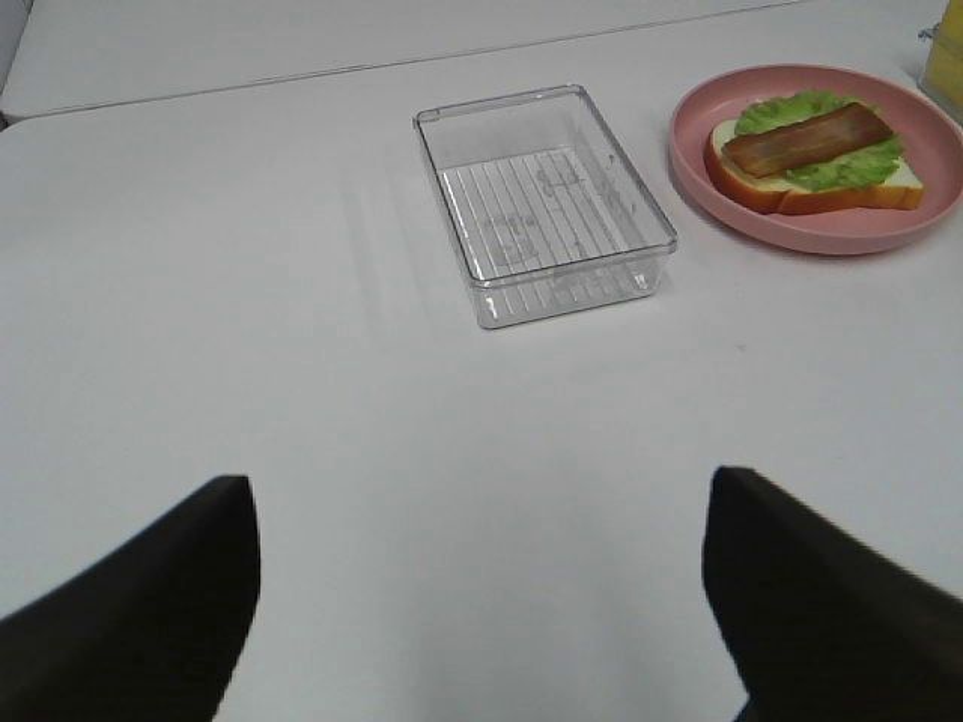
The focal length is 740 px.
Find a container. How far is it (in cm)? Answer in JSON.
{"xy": [560, 232], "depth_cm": 53.8}
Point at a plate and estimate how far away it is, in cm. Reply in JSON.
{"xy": [853, 232], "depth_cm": 52.0}
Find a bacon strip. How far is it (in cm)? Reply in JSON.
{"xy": [847, 128], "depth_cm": 55.2}
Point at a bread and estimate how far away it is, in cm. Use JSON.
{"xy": [771, 194], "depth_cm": 52.6}
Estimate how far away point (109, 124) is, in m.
0.64
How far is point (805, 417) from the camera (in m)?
0.43
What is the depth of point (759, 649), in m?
0.10
